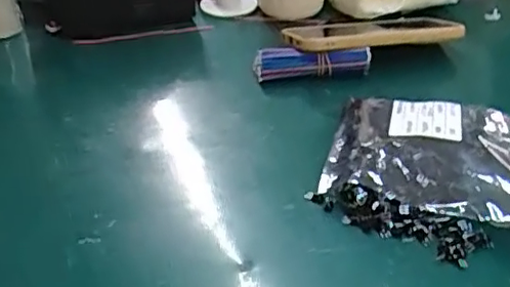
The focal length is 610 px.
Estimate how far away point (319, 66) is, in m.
0.553
